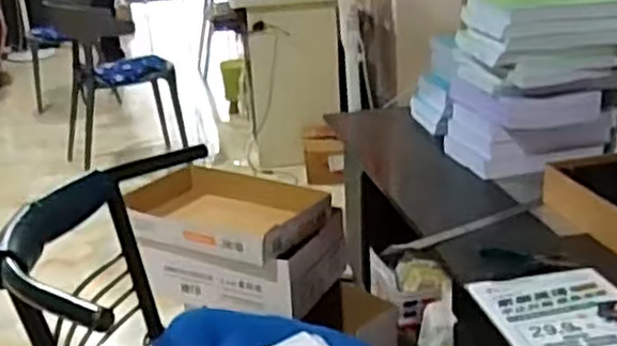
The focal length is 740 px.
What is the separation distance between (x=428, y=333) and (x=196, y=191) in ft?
2.483

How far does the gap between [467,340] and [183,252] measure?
0.727 metres

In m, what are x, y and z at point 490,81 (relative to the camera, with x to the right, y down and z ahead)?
(0.402, -0.202, 1.654)

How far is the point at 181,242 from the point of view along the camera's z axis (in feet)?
5.789

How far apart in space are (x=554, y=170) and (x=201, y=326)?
0.741m

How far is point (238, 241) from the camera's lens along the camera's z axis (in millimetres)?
1653

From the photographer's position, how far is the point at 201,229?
172.8 cm

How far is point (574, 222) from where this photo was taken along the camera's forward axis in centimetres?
137.5

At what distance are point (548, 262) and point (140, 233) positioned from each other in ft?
3.192

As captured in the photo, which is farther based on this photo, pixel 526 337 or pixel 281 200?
pixel 281 200

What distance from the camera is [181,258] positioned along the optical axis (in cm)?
183.0

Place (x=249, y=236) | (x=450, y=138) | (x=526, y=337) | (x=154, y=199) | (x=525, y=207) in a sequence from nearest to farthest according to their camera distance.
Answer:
1. (x=526, y=337)
2. (x=525, y=207)
3. (x=249, y=236)
4. (x=450, y=138)
5. (x=154, y=199)

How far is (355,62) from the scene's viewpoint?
2298 millimetres

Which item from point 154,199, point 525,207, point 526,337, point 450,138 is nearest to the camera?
point 526,337

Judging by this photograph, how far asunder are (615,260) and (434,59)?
0.965 m

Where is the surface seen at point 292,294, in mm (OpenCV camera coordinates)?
(-38, 282, 1709)

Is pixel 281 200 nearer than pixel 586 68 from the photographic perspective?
No

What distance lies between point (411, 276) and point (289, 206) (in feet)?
1.162

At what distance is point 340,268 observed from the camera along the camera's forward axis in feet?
6.269

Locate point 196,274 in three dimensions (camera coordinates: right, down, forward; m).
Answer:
(-0.279, 0.254, 1.824)

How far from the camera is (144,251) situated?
73.74 inches

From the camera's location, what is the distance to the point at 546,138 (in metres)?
1.719

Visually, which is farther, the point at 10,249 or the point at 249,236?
the point at 249,236
